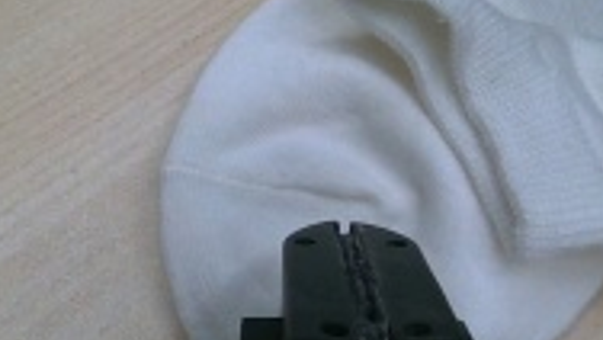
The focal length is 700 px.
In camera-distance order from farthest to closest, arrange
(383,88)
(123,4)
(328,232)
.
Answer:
(123,4) > (383,88) > (328,232)

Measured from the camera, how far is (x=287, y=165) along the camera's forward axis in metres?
0.105

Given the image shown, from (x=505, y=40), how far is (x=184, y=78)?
0.058 meters

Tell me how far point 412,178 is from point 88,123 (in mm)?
58

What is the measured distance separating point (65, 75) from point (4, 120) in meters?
0.014

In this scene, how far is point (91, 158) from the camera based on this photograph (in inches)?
4.74

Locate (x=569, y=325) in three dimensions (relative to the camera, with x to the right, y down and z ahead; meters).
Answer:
(0.043, 0.025, 0.110)

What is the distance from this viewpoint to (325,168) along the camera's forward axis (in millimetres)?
105

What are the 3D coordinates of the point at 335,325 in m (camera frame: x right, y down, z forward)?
(0.004, 0.016, 0.072)

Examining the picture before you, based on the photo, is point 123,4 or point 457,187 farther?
point 123,4

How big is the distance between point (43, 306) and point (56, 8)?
6.1cm

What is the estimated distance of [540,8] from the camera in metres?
0.127

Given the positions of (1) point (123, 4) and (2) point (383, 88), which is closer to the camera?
(2) point (383, 88)

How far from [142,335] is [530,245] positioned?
0.060 metres

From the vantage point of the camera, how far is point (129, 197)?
0.387ft

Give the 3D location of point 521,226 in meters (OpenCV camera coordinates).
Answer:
(0.031, 0.008, 0.099)

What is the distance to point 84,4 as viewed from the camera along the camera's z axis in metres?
0.138

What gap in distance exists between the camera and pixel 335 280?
79mm

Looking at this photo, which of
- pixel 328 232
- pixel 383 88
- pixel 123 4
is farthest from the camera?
pixel 123 4

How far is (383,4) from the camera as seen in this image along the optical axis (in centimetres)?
11.0

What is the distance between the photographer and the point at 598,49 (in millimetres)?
118

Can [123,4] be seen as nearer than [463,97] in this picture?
No
